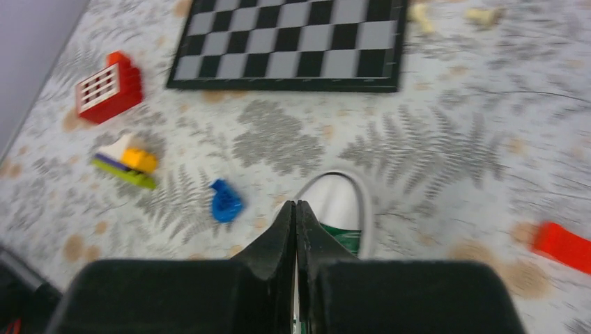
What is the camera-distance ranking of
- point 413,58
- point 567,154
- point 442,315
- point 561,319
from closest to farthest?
point 442,315, point 561,319, point 567,154, point 413,58

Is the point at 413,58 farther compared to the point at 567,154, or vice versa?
the point at 413,58

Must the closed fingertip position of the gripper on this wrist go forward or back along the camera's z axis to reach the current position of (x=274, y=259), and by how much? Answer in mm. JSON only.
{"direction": "back", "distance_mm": 71}

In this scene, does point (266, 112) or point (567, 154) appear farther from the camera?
point (266, 112)

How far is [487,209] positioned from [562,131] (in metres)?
0.098

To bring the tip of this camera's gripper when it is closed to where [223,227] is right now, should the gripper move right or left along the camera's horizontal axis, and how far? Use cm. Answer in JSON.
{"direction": "left", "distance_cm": 8.9}

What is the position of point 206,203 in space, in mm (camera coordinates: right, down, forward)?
(-114, 41, 375)

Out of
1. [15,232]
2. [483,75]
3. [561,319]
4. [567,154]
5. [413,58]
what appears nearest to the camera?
[561,319]

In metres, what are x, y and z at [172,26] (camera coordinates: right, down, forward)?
(-0.203, -0.232, 0.482)

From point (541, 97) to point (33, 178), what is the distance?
71.4 cm

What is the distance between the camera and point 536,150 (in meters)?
0.275

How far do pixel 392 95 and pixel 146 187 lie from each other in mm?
329

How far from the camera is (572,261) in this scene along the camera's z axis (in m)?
0.239

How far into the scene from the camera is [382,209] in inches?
12.03

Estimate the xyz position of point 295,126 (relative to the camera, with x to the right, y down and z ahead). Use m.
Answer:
(-0.003, -0.053, 0.362)

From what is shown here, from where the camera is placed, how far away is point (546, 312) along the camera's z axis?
0.243 m

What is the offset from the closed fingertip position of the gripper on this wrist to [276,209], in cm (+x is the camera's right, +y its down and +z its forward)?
(-2.4, 2.6, 19.3)

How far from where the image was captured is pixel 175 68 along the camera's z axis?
425 millimetres

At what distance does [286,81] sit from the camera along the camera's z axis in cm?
35.9

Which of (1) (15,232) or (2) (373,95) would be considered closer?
(2) (373,95)

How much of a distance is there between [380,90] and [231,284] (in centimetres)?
32.7

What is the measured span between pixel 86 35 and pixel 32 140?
215 mm

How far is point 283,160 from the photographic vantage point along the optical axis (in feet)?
1.168

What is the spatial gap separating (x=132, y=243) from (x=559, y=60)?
52.6 cm

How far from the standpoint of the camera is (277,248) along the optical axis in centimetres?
8.7

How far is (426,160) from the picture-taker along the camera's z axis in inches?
11.96

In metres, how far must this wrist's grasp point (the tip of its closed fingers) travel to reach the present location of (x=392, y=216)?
0.180
